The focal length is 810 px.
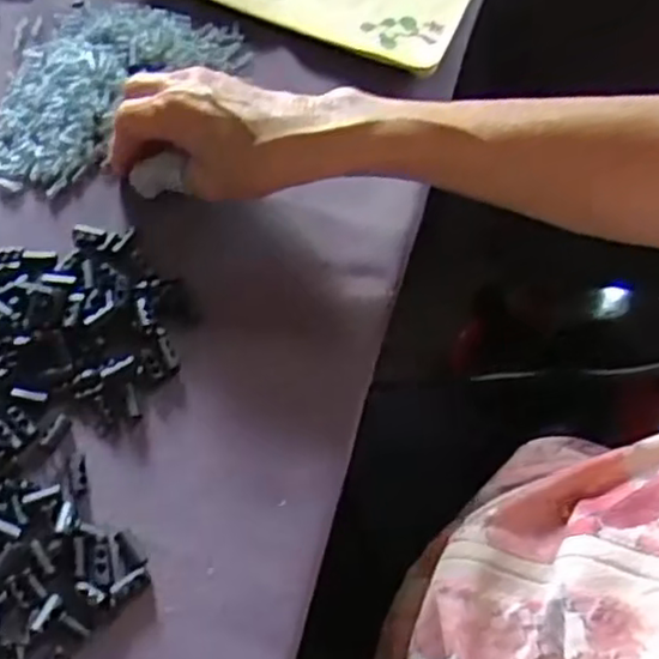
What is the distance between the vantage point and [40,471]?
0.377 m

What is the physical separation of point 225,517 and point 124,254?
155mm

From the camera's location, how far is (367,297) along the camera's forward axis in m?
0.454

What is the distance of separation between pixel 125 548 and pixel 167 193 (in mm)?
203

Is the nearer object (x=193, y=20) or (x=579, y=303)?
(x=193, y=20)

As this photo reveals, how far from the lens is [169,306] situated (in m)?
0.426

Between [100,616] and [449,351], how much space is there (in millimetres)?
781

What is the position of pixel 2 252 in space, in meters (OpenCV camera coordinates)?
(-0.180, -0.043, 0.426)

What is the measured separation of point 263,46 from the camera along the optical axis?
0.527 m

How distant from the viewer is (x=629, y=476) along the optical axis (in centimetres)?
39.9

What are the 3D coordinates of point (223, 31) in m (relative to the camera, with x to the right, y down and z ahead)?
(-0.070, -0.192, 0.526)

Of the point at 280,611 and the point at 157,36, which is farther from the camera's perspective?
the point at 157,36

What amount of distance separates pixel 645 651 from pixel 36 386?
285 mm

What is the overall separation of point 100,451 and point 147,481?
2.8 centimetres

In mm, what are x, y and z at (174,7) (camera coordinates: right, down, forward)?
(-102, -209, 523)

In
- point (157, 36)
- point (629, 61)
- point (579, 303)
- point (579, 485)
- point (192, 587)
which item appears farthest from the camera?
point (579, 303)

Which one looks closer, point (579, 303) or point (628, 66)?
point (628, 66)

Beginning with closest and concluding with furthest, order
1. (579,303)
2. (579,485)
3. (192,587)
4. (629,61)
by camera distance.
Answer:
(192,587) < (579,485) < (629,61) < (579,303)

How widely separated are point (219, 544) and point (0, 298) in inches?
6.79

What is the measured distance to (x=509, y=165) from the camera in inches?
16.46

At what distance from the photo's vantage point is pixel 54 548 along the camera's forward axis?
35.3 cm

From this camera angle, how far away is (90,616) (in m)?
0.349

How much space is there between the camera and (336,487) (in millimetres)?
402
